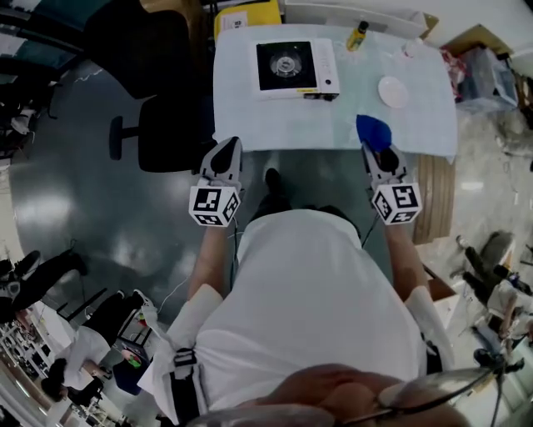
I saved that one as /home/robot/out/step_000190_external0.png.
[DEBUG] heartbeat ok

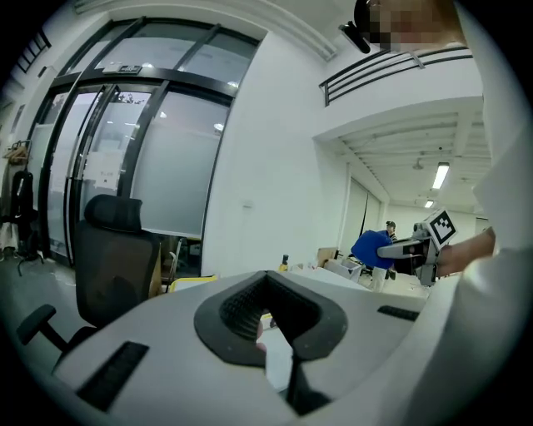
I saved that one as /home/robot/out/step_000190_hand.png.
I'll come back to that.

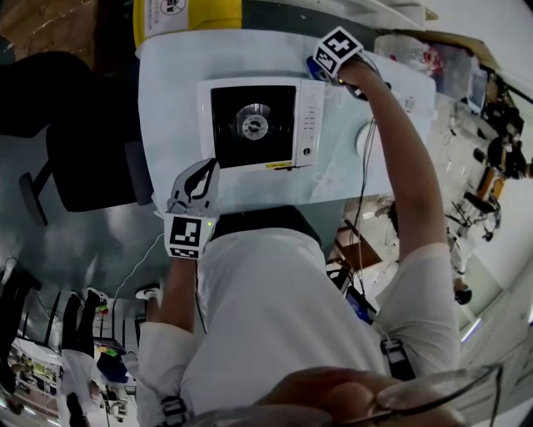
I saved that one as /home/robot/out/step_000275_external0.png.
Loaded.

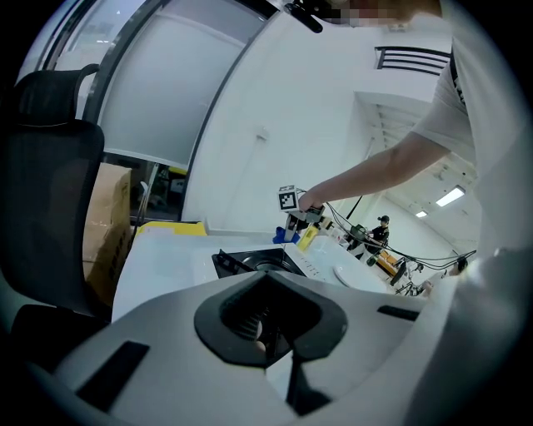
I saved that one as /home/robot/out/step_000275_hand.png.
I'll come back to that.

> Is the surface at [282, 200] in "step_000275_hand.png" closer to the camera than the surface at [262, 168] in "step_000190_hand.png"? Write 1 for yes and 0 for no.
1
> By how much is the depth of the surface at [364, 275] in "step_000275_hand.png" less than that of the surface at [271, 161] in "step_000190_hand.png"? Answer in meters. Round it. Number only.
0.8
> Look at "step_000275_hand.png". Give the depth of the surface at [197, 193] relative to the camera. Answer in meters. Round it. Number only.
0.8
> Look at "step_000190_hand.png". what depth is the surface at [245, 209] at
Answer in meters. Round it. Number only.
1.3
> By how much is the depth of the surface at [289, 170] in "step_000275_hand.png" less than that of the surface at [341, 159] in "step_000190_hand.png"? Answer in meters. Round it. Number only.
1.0
